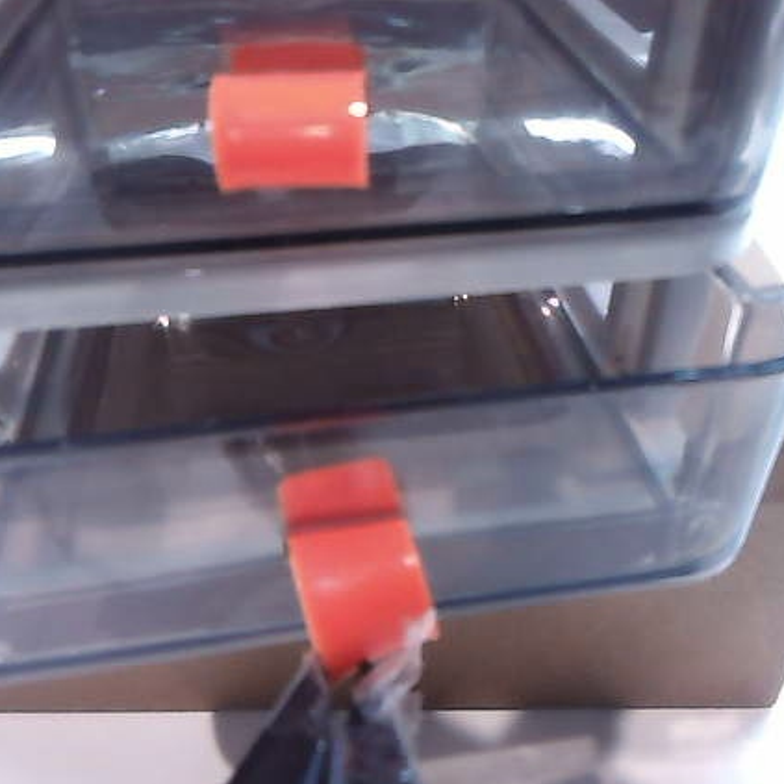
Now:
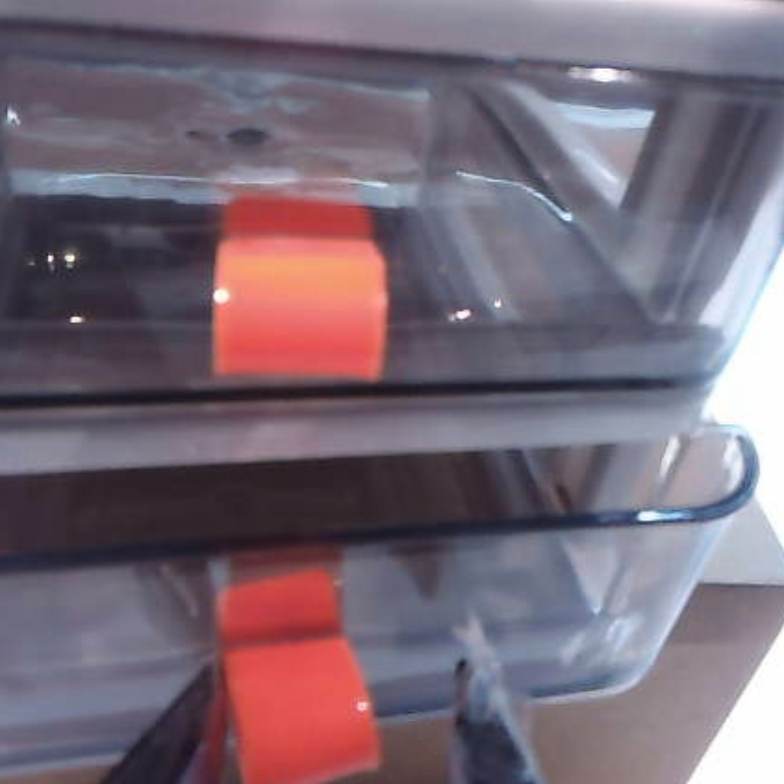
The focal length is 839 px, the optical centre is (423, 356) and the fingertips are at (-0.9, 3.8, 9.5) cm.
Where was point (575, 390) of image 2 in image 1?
[601, 222]
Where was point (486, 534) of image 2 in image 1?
[534, 398]
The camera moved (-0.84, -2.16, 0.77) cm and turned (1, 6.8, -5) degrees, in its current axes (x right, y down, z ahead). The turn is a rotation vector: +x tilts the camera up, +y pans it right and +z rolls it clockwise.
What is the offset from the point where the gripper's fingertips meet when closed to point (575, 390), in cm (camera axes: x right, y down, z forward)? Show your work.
In image 1: (601, 222)
Lens distortion: small
Without the rotation = (601, 222) rotated by (-1, -6.8, 5) degrees = (509, 251)
Shift in y = 251 − 390 = -139 px
Pixels from centre = 251 − 356 = -105 px
Depth = (focal length × move down − pixels from centre × move ahead) ÷ shift = (839 × (-2.16) − (-105) × 0.77) ÷ (-139) = (-1812.24 − (-80.85)) ÷ (-139) = -1731.39 ÷ (-139) = 12.5 cm
Right of the camera = (x − centre x) × depth ÷ focal length = (575 − 423) × 12.5 ÷ 839 = 2.3 cm
Down from the camera = (y − centre y) × depth ÷ focal length = (390 − 356) × 12.5 ÷ 839 = 0.5 cm
From the fingertips = (right, down, depth) − fingertips = (2.3, 0.5, 12.5) − (-0.9, 3.8, 9.5) = (3.2, -3.3, 3.0) cm
Would the fingertips close on that exact spot? no
